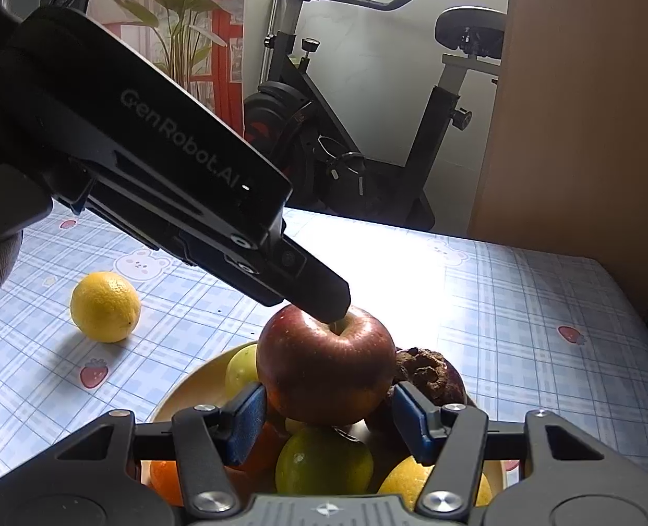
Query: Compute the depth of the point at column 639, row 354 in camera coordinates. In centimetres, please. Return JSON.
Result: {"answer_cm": 29.7}
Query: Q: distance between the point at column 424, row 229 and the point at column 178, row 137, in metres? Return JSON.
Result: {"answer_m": 1.065}
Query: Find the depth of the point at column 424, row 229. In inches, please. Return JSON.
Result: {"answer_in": 43.2}
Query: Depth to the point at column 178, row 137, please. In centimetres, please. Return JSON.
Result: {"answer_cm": 8.3}
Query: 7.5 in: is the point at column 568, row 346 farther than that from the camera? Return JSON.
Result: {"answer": true}
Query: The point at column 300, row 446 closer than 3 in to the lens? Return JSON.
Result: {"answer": false}
